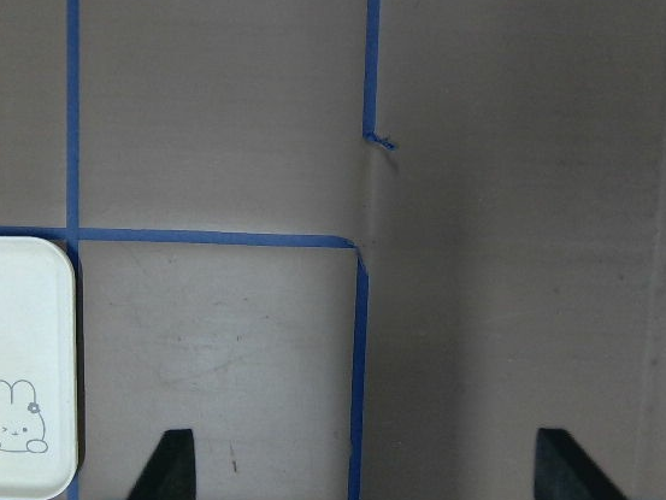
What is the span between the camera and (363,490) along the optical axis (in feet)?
1.580

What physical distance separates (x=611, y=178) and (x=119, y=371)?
437 millimetres

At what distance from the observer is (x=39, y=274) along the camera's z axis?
1.513 feet

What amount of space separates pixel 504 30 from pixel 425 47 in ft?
0.209

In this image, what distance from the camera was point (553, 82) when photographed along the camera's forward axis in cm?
44.8

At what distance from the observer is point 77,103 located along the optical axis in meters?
0.450

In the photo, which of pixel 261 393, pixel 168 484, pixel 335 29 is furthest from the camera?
pixel 261 393

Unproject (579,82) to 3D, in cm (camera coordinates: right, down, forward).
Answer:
(19.8, -13.5, 44.8)

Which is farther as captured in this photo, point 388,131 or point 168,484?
point 388,131

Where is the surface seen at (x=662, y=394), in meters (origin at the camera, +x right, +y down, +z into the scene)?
(0.277, 0.121, 0.473)

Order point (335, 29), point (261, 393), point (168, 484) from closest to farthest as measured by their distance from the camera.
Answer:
point (168, 484) < point (335, 29) < point (261, 393)

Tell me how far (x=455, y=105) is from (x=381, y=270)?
147 millimetres

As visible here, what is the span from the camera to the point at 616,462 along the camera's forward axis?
1.571 feet

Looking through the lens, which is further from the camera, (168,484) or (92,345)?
(92,345)

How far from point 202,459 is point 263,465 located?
0.052 m

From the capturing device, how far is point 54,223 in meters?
0.459

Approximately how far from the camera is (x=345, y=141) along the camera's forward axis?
0.453 m

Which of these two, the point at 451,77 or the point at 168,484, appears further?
the point at 451,77

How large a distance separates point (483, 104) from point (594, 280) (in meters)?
0.171

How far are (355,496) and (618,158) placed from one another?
1.170ft

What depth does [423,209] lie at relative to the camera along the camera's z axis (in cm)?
45.8

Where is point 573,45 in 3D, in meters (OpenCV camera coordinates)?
(0.193, -0.164, 0.445)

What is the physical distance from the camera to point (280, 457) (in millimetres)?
479
